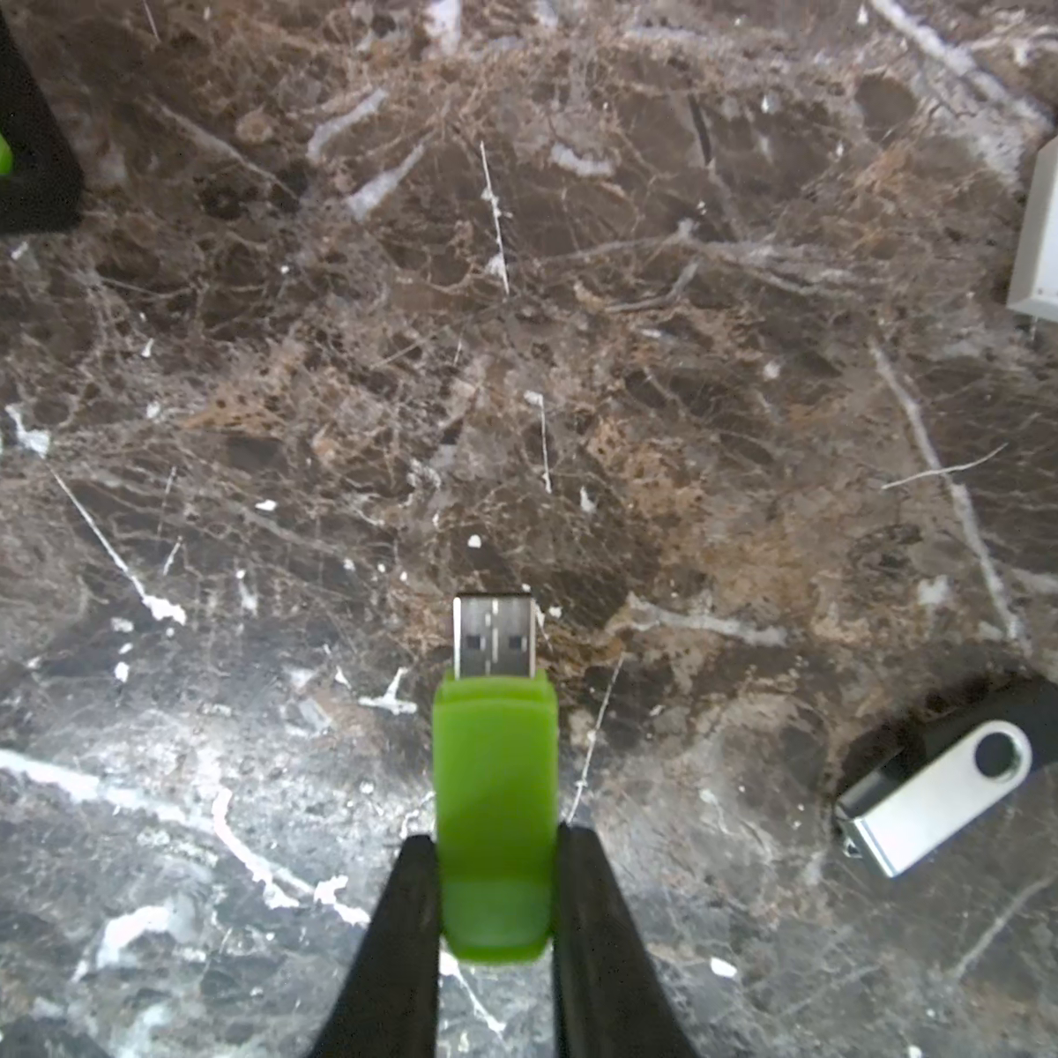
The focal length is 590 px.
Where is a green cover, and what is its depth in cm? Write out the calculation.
Pixel: (494, 714)
Opposite edges: (494, 676), (498, 962)
Span in the image = sqrt((498 - 494)^2 + (962 - 676)^2) = 286 px
Physical span: about 4.1 cm
Depth = focal length * physical span / span in the image = 590 * 4.1 / 286 = 8.5 cm
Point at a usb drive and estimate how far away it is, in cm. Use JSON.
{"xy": [964, 762], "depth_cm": 14.3}
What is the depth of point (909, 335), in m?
0.15
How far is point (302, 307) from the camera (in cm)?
14.5
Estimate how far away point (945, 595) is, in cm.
15.4
